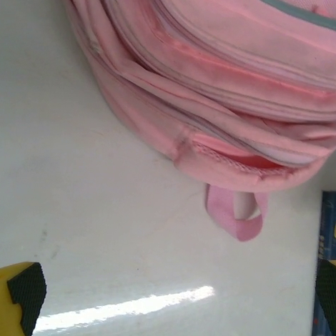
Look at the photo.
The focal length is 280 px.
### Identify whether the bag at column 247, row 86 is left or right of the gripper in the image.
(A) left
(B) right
B

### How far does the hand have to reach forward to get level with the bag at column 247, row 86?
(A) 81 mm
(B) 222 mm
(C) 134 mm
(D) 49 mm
C

